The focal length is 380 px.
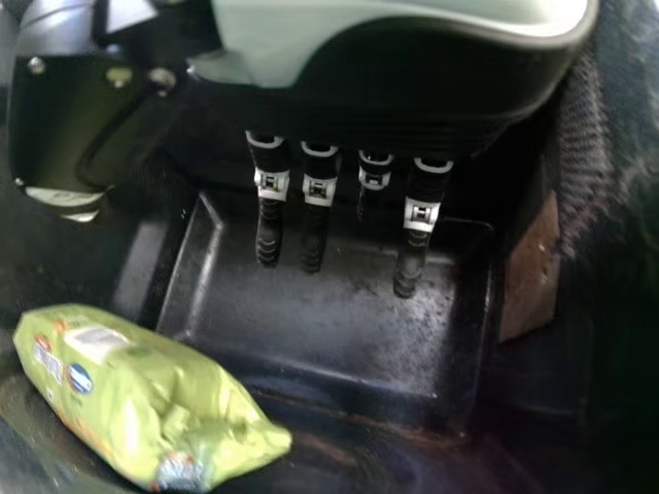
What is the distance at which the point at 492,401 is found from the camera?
20.0 centimetres

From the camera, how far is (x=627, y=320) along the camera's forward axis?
0.07m

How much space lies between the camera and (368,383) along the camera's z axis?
0.30 meters

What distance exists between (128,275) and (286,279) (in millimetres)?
148

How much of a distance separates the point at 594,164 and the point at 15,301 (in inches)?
12.64

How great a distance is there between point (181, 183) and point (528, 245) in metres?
0.31

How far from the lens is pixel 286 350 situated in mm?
326

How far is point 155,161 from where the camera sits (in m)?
0.32

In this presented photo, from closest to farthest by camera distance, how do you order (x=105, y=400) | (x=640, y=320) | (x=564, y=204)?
(x=640, y=320), (x=105, y=400), (x=564, y=204)

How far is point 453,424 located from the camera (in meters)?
0.25

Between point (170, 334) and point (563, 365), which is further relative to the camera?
point (170, 334)

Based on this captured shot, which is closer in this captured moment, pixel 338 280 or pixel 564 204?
pixel 564 204

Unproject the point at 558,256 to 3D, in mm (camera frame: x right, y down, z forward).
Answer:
(82, 13, 129)

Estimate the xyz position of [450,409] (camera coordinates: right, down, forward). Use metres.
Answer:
(0.084, 0.147, 0.267)

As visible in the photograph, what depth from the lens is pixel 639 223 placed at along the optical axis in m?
0.07

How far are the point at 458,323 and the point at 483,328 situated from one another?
2.8 cm

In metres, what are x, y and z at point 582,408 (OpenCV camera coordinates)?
(0.065, 0.051, 0.082)

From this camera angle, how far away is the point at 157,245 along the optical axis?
0.34 m

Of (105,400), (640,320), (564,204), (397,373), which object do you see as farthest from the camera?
(397,373)

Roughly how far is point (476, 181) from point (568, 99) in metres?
0.13

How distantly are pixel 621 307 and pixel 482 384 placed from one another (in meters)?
0.20

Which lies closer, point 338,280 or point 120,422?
point 120,422

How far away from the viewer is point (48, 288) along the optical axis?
0.721 feet
